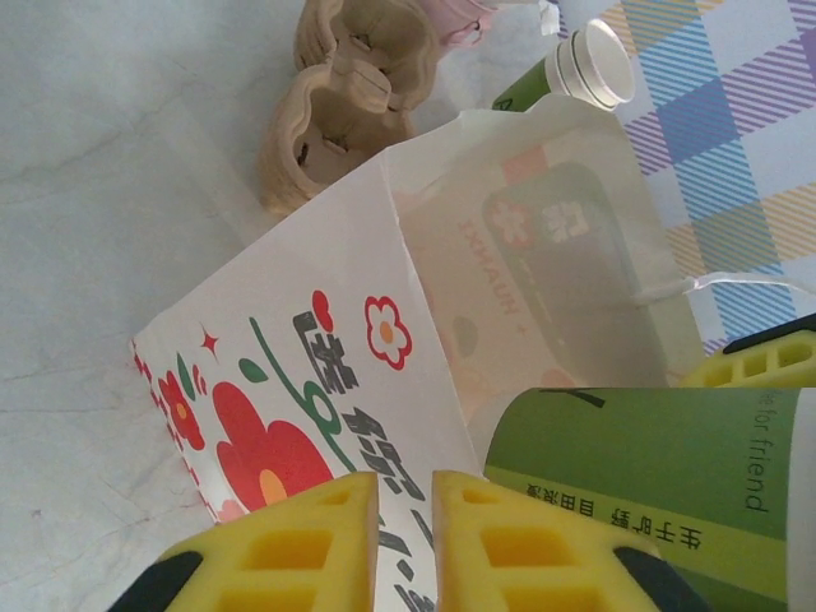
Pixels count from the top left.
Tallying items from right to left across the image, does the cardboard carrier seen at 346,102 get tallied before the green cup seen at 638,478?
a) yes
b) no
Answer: b
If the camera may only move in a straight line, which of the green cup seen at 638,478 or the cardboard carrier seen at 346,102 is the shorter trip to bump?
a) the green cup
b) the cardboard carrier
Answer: a
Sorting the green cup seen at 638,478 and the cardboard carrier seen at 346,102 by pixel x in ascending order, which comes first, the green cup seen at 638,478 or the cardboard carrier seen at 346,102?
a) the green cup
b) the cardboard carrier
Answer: b
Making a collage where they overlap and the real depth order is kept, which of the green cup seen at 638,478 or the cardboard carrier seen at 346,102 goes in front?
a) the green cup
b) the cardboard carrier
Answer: a
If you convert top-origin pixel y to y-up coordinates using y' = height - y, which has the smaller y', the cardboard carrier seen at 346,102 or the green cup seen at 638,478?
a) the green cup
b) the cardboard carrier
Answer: a
